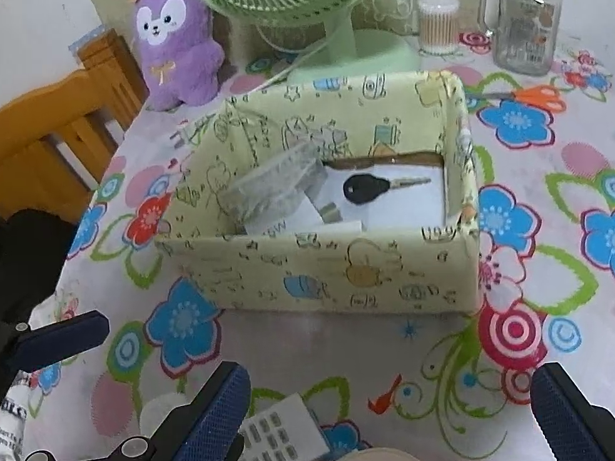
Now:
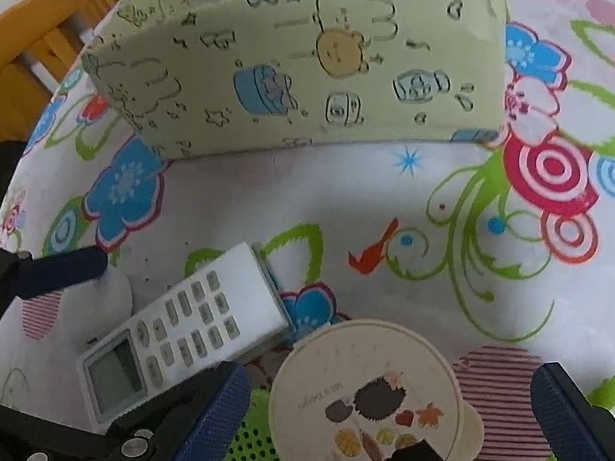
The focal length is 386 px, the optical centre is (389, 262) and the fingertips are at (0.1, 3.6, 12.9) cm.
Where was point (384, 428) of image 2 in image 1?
out of view
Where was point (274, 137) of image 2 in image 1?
[310, 308]
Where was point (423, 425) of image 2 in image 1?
out of view
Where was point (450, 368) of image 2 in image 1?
out of view
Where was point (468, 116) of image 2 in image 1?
[451, 306]
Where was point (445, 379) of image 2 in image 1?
out of view
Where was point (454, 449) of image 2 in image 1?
out of view
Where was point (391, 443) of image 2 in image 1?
out of view
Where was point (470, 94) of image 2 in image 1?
[453, 295]
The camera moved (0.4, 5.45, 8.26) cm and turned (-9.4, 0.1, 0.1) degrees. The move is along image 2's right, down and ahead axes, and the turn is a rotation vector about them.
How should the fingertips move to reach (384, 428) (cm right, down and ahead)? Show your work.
In image 1: out of view, so can't triangulate
Estimated depth ~ 13.3 cm
Right of the camera ~ -0.2 cm
Down from the camera ~ 6.1 cm
From the fingertips = (right, down, depth) - fingertips = (-0.2, 6.1, 13.3) - (0.1, 3.6, 12.9) = (-0.3, 2.5, 0.4) cm
Between the fingers? no
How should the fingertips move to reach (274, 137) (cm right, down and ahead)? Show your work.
In image 1: (310, 308)
Lens distortion: too large to triangulate
Estimated depth ~ 18.9 cm
Right of the camera ~ -6.0 cm
Down from the camera ~ -6.5 cm
From the fingertips = (right, down, depth) - fingertips = (-6.0, -6.5, 18.9) - (0.1, 3.6, 12.9) = (-6.1, -10.1, 6.0) cm
Between the fingers? no
